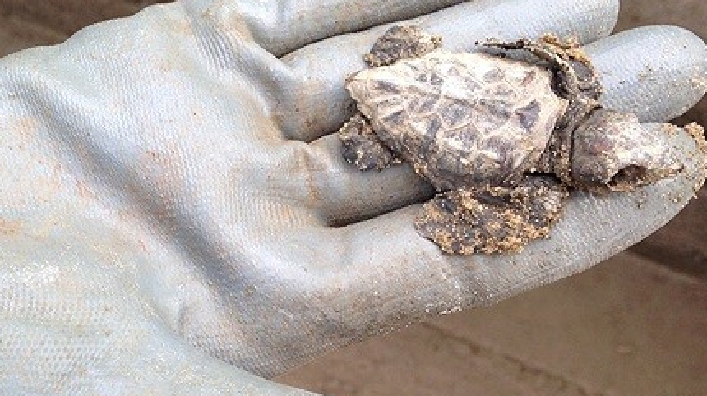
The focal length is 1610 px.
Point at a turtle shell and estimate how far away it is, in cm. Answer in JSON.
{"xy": [461, 115], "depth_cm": 37.1}
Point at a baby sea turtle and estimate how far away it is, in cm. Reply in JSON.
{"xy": [495, 135], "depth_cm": 36.5}
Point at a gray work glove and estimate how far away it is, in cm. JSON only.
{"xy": [209, 245], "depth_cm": 32.9}
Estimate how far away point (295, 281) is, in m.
0.325
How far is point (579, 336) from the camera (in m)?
0.491
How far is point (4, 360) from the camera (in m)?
0.299
